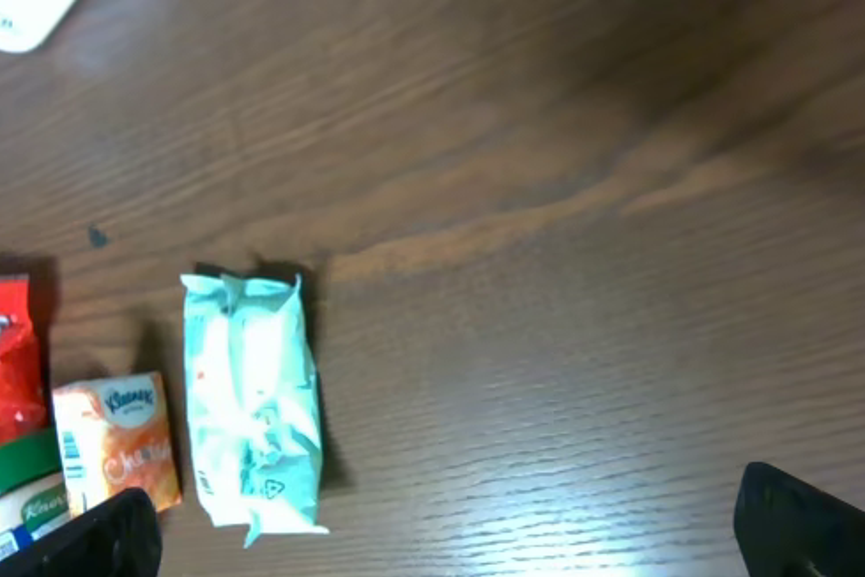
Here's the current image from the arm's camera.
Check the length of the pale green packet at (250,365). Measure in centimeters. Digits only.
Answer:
12.3
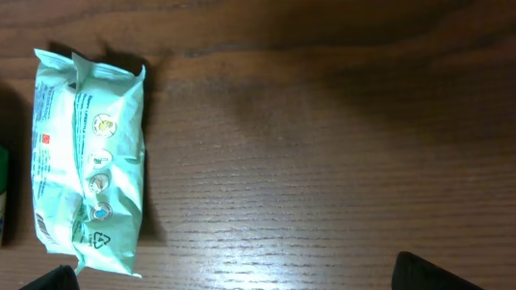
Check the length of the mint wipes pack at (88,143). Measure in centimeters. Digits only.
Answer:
12.1
